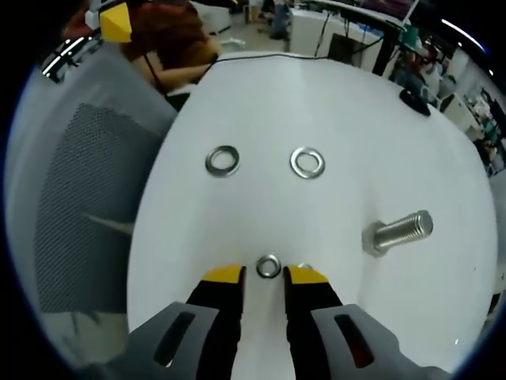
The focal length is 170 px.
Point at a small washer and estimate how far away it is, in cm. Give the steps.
Pixel: (269, 267)
Opposite edges: (256, 266), (281, 266)
Size in pixels = 281 - 256 = 25 px
Actual size ≈ 1.9 cm
Distance = focal length · actual size / size in pixels = 170 · 1.9 / 25 = 12.9 cm
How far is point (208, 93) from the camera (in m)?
0.216
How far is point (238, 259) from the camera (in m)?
0.126
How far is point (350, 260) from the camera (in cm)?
12.2
